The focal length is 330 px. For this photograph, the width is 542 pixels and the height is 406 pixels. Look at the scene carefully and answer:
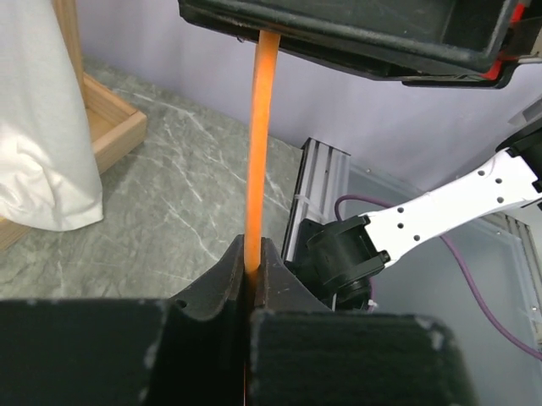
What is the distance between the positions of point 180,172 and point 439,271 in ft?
1.613

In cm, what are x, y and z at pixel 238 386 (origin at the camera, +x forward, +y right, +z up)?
(7.6, -0.7, -4.2)

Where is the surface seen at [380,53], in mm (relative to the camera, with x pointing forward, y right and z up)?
(87, 29, 40)

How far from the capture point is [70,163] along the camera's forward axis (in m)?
0.341

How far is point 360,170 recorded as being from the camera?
0.669 meters

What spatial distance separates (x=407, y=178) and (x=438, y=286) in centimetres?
23.3

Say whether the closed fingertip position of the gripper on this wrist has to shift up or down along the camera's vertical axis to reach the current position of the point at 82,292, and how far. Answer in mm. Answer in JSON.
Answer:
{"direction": "down", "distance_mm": 83}

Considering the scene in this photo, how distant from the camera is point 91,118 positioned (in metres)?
0.487

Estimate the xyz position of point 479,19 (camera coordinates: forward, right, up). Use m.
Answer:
(0.079, 0.051, 0.045)

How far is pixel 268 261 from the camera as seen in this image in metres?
0.110

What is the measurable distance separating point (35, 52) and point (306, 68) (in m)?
0.396

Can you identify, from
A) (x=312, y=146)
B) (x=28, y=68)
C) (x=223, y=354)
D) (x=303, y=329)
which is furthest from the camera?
(x=312, y=146)

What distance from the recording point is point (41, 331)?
32mm

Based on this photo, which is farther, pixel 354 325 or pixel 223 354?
pixel 223 354

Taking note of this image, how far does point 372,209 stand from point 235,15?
23.01 inches

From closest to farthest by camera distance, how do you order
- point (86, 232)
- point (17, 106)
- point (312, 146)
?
point (17, 106)
point (86, 232)
point (312, 146)

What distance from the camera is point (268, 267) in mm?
104

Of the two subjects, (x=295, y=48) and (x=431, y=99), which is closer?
(x=295, y=48)

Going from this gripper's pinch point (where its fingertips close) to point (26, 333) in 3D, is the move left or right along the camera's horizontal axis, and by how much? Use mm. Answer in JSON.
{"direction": "left", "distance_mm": 18}

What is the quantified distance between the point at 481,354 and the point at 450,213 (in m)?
0.337

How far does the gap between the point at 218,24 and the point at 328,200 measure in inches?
20.11

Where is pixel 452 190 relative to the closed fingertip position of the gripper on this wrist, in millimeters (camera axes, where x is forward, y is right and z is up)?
(223, 213, 34)

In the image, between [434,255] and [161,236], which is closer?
[161,236]

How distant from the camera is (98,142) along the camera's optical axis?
0.423 metres

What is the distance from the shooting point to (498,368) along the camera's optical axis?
0.545 m

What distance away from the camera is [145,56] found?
57.2 cm

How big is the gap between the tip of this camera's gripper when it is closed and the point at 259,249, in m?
0.038
